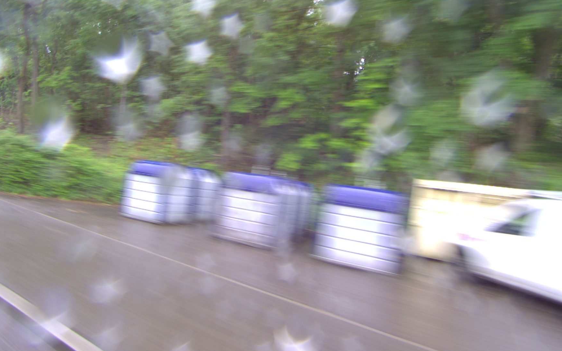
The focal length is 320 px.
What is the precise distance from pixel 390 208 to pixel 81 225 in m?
6.79

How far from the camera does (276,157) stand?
756 inches

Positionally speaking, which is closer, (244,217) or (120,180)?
(244,217)

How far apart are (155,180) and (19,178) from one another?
5934 millimetres

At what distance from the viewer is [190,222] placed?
939 cm

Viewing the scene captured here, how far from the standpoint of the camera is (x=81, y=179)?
11.2 m

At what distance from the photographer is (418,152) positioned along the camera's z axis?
11.1 metres

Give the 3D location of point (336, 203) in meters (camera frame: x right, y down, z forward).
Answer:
(1.16, 0.58, 6.78)

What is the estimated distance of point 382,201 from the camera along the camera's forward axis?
656 cm

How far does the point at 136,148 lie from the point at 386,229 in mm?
14860

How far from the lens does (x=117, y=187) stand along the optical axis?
1161 centimetres

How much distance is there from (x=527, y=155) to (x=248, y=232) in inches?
548

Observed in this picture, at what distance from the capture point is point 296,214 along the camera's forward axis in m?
8.78

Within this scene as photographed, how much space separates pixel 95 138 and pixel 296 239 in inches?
636

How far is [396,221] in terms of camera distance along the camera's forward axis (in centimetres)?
630

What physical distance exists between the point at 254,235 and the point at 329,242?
68.5 inches

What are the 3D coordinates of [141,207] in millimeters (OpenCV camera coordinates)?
(-3866, 860, 8701)

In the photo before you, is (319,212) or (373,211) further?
(319,212)

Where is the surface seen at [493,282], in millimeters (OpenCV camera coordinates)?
(4681, 2279, 7070)

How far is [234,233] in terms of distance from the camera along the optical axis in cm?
758

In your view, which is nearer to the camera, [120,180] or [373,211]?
[373,211]

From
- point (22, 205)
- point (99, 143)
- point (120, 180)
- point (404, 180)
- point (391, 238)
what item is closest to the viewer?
point (391, 238)

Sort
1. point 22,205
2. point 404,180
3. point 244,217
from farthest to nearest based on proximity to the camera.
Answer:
point 404,180 > point 22,205 > point 244,217
